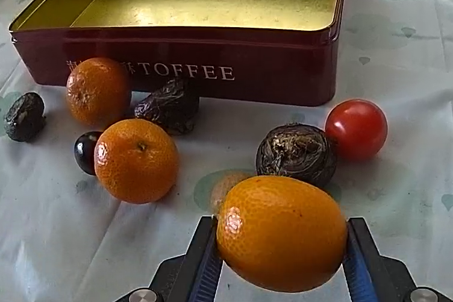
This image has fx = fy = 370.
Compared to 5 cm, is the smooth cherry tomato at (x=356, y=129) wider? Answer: no
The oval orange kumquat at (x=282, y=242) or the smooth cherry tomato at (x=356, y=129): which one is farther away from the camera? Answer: The more distant is the smooth cherry tomato.
